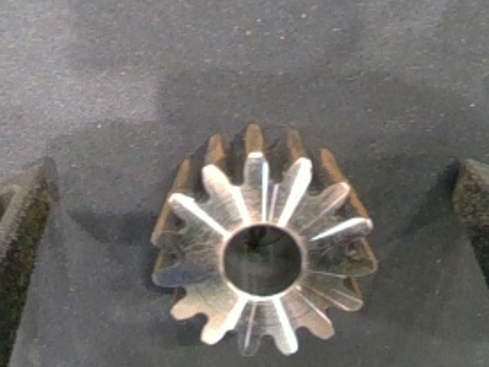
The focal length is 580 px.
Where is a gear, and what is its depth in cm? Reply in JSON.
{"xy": [266, 254], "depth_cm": 11.9}
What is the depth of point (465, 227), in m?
0.118
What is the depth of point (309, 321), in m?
0.112
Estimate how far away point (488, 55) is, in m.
0.114
